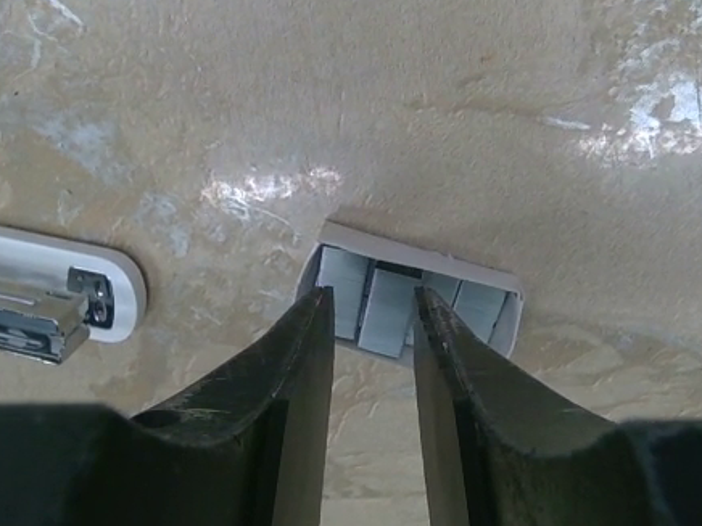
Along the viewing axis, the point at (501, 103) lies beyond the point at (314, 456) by 0.041 metres.
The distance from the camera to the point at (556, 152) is 0.155 metres.
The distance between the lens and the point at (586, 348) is 0.177 metres.
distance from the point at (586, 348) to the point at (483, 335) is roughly 0.031 metres
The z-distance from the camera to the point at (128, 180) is 0.182 metres.
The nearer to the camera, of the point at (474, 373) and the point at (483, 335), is the point at (474, 373).
